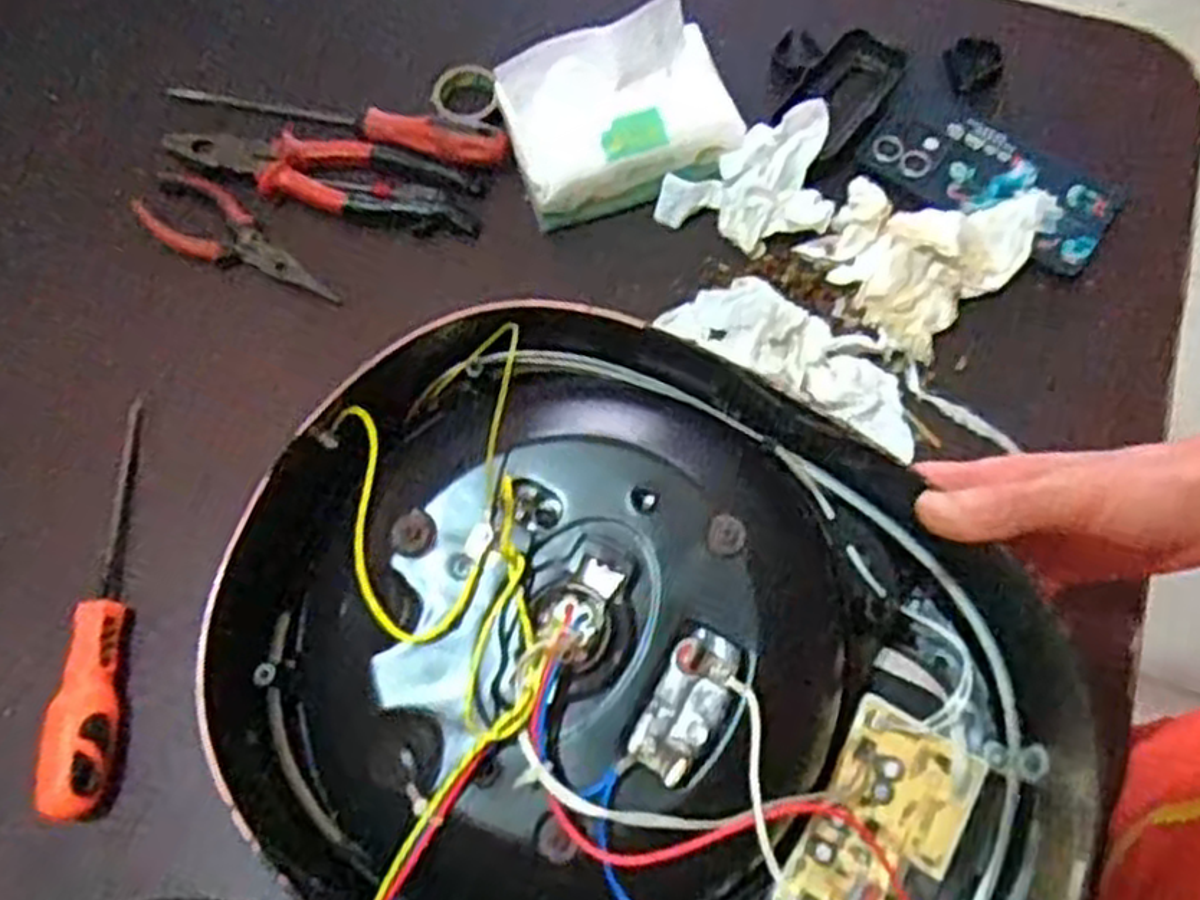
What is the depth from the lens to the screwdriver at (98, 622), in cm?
55.7
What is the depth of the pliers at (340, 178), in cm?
67.0
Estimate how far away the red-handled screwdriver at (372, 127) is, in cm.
68.8
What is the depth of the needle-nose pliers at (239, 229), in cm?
65.4
